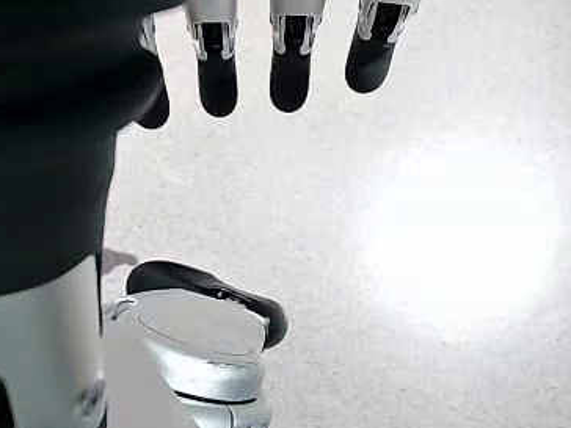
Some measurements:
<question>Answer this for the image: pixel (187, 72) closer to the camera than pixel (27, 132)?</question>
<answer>no</answer>
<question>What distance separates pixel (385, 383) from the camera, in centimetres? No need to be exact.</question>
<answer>That's 58 centimetres.</answer>
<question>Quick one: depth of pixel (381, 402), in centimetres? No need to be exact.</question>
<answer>57 centimetres, roughly.</answer>
